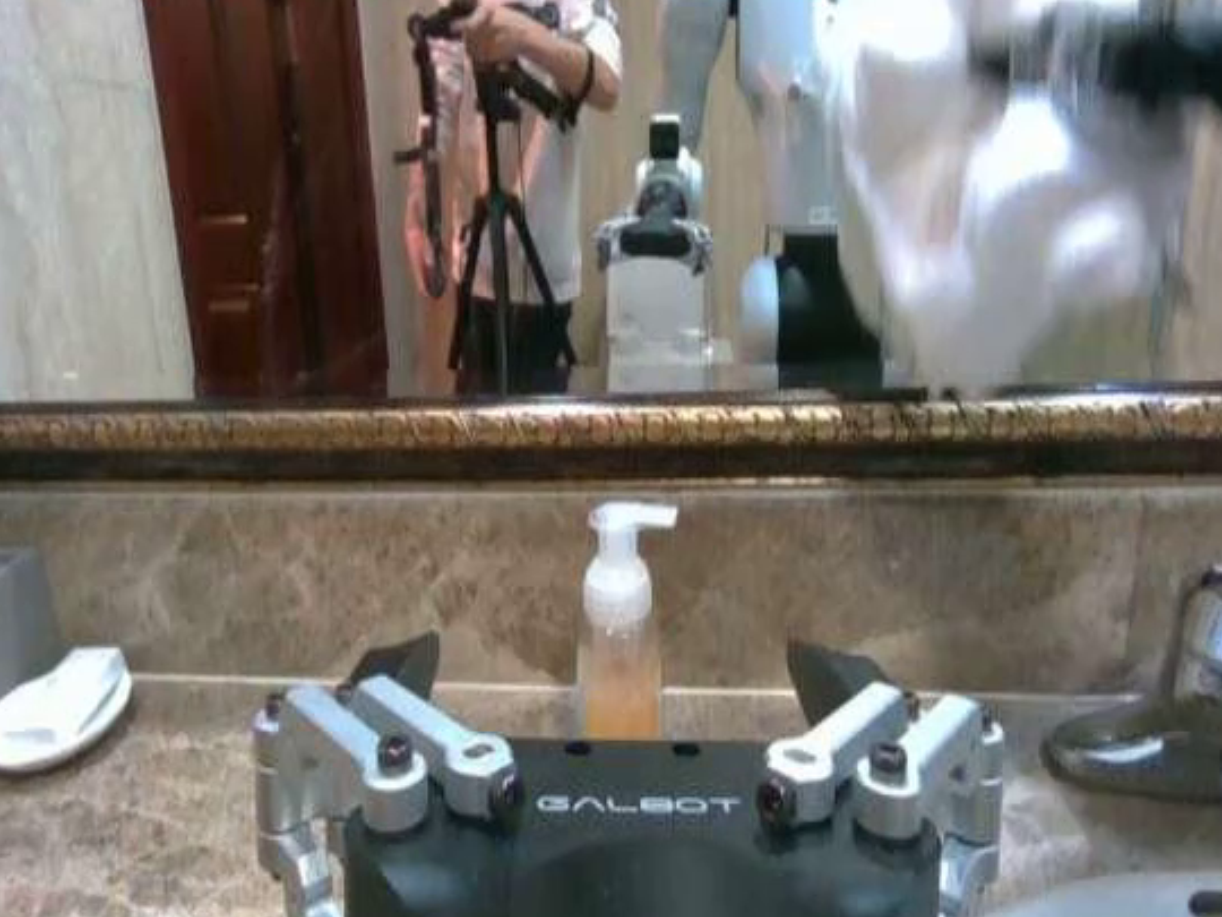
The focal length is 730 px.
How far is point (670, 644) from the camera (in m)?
0.56
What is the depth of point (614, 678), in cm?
43.9
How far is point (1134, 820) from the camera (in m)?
0.44
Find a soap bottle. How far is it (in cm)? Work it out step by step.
Location: (621, 626)
Edge pixels: (582, 617), (654, 622)
Size in pixels = sqrt((654 - 582)^2 + (622 - 617)^2) = 72 px
Physical size ≈ 4.4 cm
Depth = focal length * physical size / size in pixels = 730 * 4.4 / 72 = 44.6 cm
